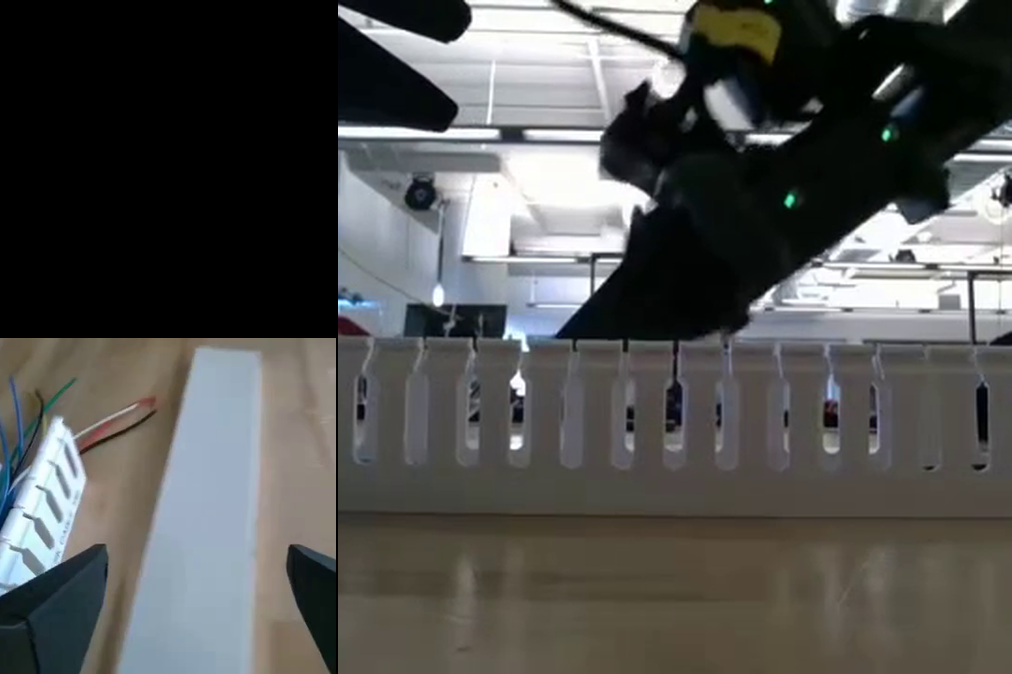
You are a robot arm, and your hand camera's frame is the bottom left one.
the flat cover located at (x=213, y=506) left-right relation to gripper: Right
